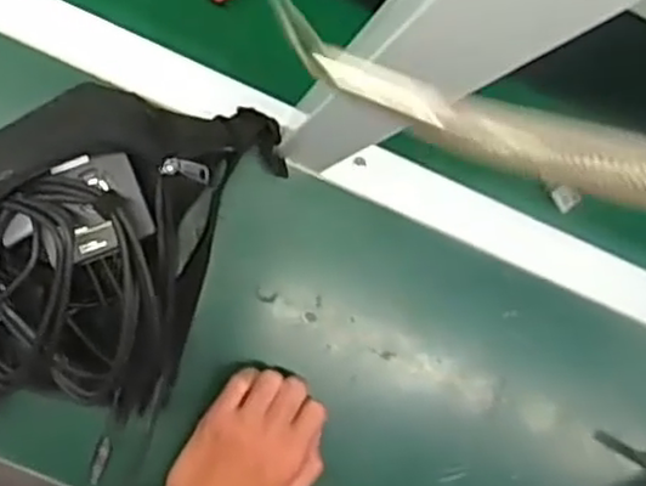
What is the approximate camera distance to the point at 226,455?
1.940ft

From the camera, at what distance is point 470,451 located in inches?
26.37

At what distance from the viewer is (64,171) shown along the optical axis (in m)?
0.514

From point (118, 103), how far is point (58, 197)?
9.2 cm

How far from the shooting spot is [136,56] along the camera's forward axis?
0.622m

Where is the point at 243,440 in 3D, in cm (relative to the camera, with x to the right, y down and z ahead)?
(-5.9, 14.3, 59.1)

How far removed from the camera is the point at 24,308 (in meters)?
0.521

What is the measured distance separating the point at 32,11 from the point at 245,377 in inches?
12.61

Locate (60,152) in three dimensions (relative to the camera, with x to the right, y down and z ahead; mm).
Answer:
(-170, -58, 515)

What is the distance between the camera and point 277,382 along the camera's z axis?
23.37 inches

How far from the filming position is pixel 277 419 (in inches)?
23.28

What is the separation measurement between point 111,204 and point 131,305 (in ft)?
0.210

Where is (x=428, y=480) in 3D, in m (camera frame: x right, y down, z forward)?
(0.084, 0.194, 0.678)

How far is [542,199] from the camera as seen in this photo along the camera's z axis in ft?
2.225

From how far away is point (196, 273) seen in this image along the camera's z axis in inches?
24.33
